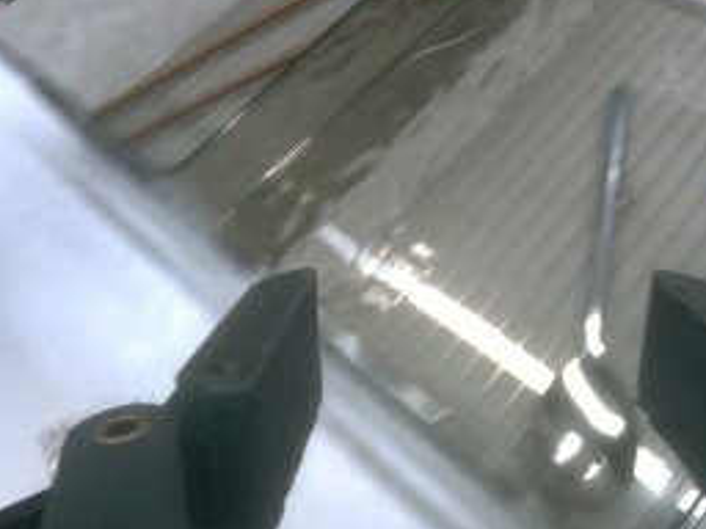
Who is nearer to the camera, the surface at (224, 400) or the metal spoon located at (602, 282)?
The surface at (224, 400)

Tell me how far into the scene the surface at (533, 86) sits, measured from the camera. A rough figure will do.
28 centimeters

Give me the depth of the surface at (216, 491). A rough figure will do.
7 centimeters

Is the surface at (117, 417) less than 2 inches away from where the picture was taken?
No

